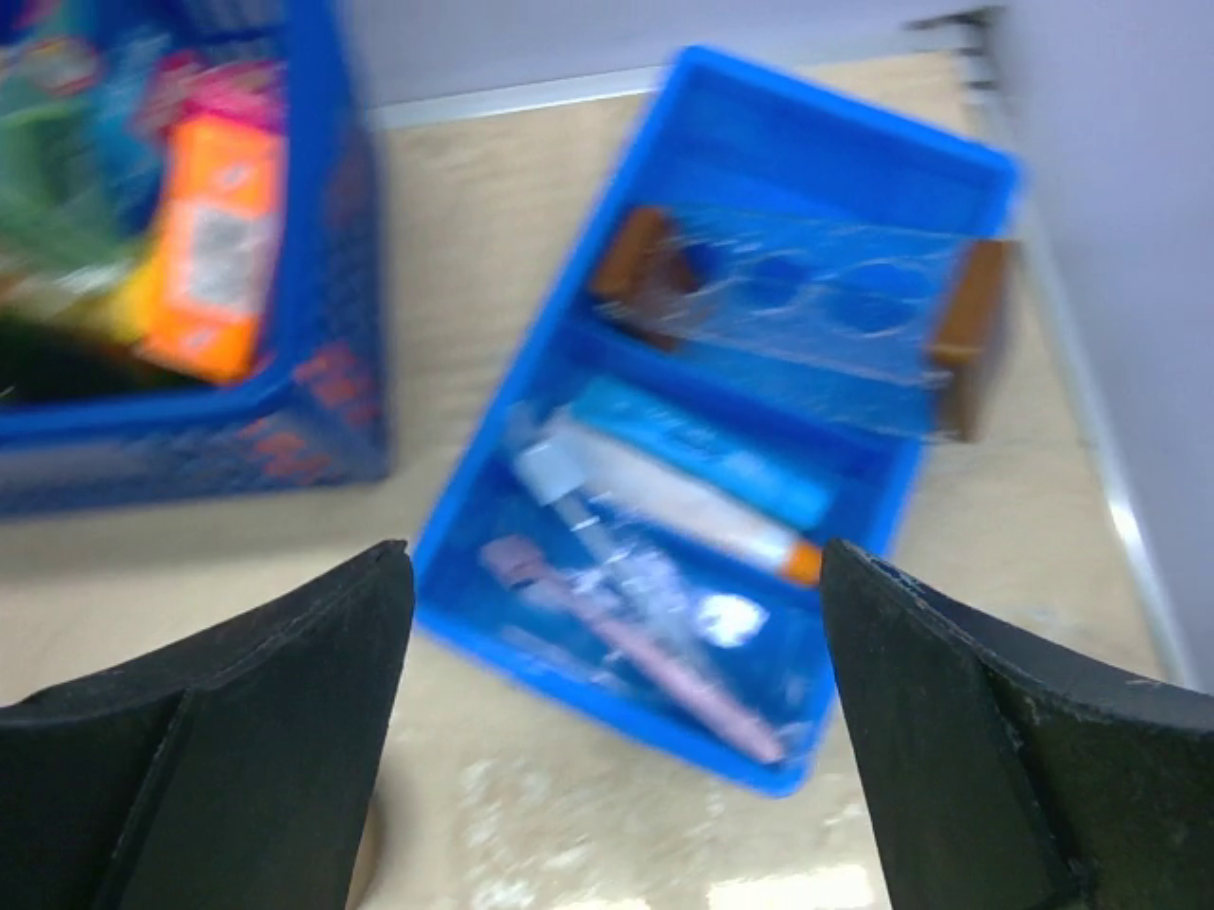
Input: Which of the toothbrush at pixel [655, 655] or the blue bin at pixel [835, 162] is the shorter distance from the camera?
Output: the toothbrush
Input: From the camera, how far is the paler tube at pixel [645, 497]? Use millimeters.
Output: 388 mm
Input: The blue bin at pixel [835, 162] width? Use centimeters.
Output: 19.7 cm
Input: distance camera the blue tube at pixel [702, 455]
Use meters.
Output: 0.405 m
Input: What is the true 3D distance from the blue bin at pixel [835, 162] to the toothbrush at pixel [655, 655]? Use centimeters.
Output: 30.2 cm
